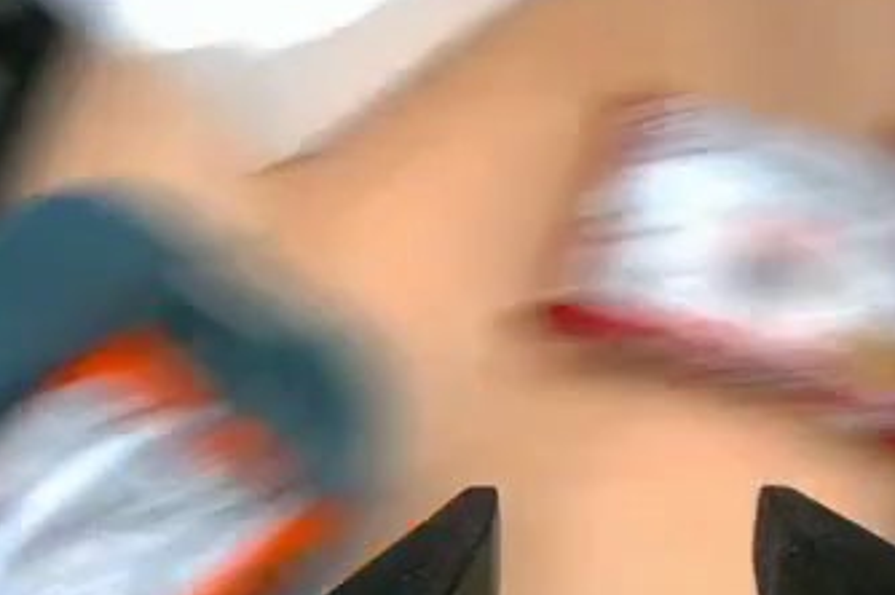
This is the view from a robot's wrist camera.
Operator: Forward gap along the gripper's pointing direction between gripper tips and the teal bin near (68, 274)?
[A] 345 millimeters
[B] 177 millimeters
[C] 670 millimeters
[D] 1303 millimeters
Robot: [B] 177 millimeters
